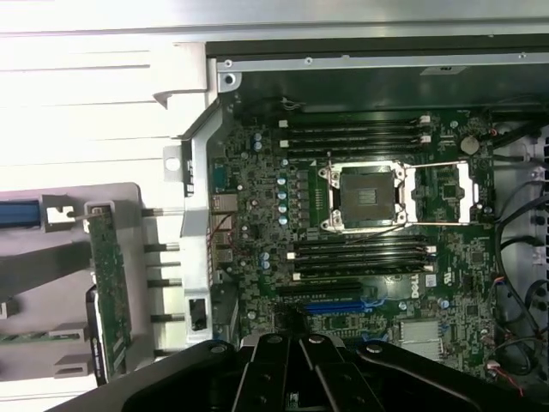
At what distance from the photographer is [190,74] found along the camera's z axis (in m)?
0.20

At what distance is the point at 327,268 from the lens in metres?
0.36

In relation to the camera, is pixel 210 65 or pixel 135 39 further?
pixel 135 39

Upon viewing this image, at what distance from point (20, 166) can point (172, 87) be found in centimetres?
27.5

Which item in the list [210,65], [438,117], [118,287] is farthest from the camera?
[438,117]

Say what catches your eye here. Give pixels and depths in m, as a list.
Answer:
- gpu (109, 283): 0.313 m
- empty CPU socket (365, 196): 0.360 m

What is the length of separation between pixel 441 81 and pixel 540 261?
25.7 cm

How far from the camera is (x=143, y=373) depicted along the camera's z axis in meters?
0.09

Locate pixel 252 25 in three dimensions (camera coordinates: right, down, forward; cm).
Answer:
(-2.3, -20.3, 37.0)

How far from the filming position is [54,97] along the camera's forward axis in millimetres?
368

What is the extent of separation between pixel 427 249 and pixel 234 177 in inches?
8.49

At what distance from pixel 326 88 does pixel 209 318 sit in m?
0.19

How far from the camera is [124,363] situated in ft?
1.09

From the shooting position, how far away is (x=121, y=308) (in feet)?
1.10

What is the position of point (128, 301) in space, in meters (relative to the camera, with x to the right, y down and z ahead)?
(-0.154, 0.097, 0.356)

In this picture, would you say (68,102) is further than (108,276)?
Yes

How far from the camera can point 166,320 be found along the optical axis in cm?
37.8

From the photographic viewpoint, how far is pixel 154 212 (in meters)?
0.37
